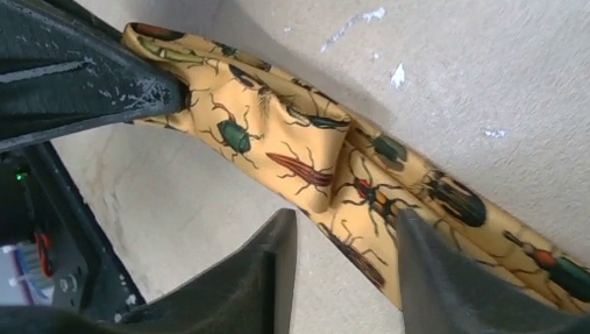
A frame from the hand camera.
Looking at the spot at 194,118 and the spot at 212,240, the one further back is the spot at 212,240.
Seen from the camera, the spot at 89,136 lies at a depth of 34.6 centimeters.
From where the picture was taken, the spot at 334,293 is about 20.0 centimeters away.
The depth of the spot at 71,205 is 38.4 centimeters.
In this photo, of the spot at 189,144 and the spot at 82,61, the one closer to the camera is the spot at 82,61.
